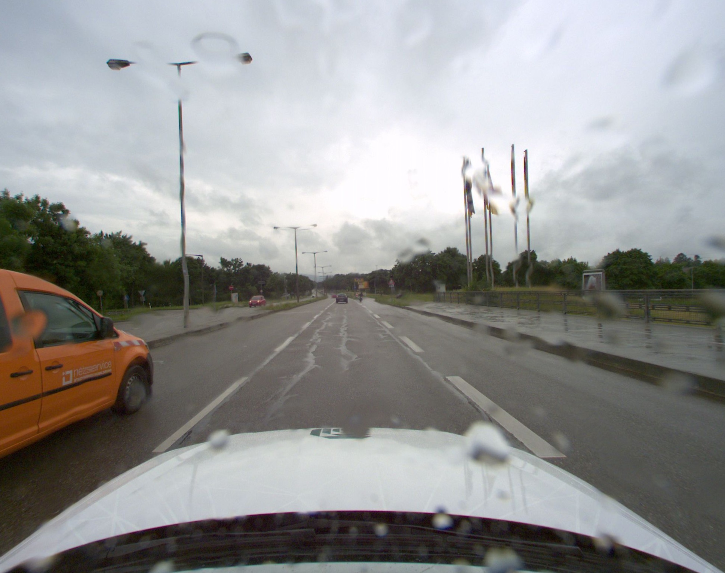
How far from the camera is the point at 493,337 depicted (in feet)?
37.8

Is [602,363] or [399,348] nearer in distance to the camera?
[602,363]

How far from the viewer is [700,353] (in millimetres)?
7276

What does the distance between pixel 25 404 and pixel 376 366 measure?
556 centimetres

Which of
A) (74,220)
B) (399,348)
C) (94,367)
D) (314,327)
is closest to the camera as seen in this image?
(94,367)

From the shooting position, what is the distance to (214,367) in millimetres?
7085

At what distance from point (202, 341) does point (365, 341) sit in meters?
5.05

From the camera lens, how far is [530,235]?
51297mm

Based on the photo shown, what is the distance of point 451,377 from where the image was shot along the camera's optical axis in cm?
645

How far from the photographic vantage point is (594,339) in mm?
9300

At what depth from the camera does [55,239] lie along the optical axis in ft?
81.4

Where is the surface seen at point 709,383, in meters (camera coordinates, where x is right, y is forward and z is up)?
(4.95, 5.60, -1.38)

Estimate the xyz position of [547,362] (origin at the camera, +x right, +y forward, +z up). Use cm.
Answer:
(375, 773, -154)

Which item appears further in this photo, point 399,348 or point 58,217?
point 58,217

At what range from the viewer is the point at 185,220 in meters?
13.4

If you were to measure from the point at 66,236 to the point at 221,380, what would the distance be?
90.6 feet

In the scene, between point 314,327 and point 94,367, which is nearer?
point 94,367

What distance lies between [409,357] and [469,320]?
8.16 metres

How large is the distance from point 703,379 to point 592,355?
239cm

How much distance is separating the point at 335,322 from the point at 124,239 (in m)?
61.3

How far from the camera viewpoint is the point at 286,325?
16.4m

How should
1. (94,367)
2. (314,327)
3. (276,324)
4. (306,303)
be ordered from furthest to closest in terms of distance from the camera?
(306,303), (276,324), (314,327), (94,367)

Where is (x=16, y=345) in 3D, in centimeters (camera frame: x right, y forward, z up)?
(-286, 277, -48)
